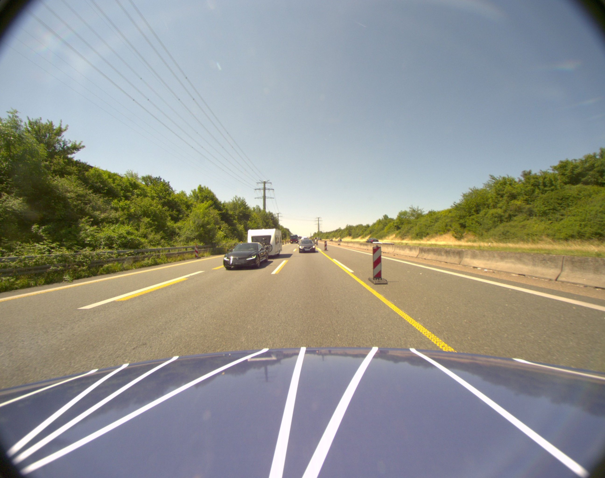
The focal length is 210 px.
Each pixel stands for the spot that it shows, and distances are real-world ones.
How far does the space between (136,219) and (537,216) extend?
163 feet

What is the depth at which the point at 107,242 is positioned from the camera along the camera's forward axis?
13.4 meters

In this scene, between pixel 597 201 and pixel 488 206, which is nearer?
pixel 597 201

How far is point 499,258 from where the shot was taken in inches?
337

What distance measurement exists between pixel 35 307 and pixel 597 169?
51.0 meters

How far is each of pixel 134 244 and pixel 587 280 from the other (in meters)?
22.4

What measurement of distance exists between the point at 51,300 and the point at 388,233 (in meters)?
80.6

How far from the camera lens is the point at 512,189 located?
34.1m

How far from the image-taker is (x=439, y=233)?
47.7 m

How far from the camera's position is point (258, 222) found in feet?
210

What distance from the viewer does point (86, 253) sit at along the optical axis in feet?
36.0

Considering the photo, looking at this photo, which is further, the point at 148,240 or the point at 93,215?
the point at 148,240

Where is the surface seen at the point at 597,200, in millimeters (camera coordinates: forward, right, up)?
(23412, 32350, 4499)

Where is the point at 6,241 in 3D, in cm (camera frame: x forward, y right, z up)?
(1014, -1420, -3)

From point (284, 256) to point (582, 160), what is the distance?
42496 mm

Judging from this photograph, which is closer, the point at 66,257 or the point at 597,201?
the point at 66,257

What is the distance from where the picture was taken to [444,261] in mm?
11744

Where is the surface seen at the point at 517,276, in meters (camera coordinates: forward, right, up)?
(7.66, 7.71, -1.28)

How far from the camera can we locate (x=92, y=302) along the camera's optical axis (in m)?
6.25

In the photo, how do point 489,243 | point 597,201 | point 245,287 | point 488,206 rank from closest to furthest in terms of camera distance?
point 245,287
point 597,201
point 489,243
point 488,206

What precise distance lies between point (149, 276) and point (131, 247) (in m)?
5.94

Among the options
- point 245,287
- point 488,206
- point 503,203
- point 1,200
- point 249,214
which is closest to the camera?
point 245,287

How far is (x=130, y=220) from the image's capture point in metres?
19.8
